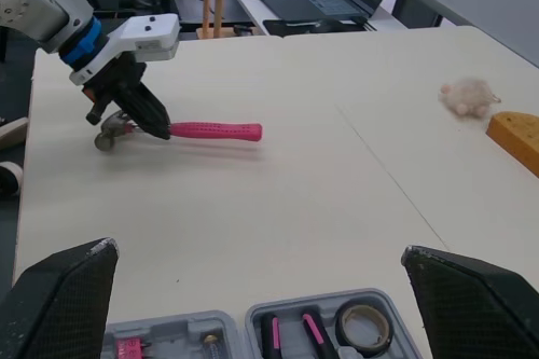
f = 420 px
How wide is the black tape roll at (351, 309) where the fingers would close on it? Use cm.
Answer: about 4.2 cm
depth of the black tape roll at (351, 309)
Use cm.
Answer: about 32.6 cm
